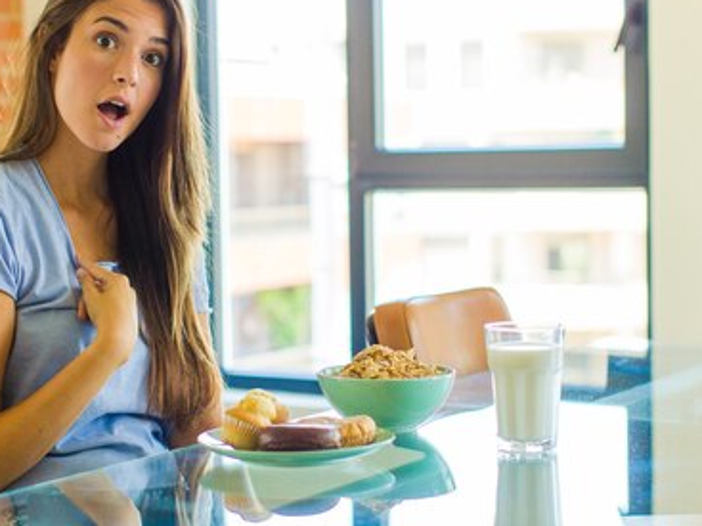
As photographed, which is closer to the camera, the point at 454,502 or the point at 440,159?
the point at 454,502

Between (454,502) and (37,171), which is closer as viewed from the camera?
(454,502)

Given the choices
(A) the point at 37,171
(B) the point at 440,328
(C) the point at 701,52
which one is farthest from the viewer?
(C) the point at 701,52

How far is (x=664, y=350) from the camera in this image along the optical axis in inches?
91.3

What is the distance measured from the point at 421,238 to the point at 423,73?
399mm

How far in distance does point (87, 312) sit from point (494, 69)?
6.28 ft

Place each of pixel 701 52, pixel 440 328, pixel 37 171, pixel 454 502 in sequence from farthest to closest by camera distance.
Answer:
pixel 701 52
pixel 440 328
pixel 37 171
pixel 454 502

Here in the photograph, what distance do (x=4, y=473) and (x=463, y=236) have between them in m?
2.03

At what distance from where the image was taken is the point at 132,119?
1.96m

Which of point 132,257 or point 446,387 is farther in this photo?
point 132,257

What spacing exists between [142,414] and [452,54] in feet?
6.19

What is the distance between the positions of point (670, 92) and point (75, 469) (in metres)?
1.76

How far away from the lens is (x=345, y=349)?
3.85 m

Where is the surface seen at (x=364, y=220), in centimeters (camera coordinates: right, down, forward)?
(3, -10, 365)

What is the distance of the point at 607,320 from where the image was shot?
3450mm

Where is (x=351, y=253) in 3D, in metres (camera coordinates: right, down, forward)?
(0.00, -0.02, 3.67)

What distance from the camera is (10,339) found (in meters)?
1.78

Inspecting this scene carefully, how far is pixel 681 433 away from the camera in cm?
164

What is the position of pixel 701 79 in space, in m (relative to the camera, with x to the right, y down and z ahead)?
(0.71, -0.37, 3.06)

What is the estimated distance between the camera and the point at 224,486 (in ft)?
4.49

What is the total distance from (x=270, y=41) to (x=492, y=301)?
1595mm

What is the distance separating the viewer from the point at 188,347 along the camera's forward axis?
1970 millimetres

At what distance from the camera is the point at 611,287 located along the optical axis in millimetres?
3418
